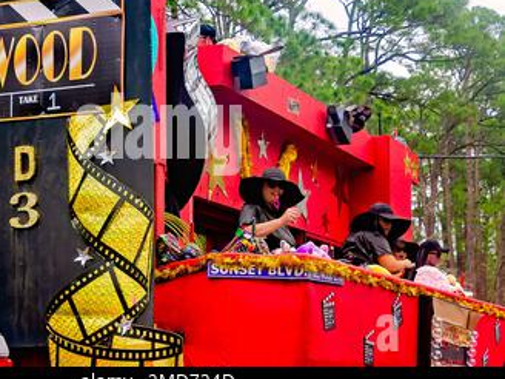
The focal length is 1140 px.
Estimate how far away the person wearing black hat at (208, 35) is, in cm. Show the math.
Edges: (206, 23), (206, 44)
Actual size ~ 18.4 cm
Size in pixels = 44 - 23 = 21 px
Depth = focal length * actual size / size in pixels = 1140 * 18.4 / 21 = 998.9 cm
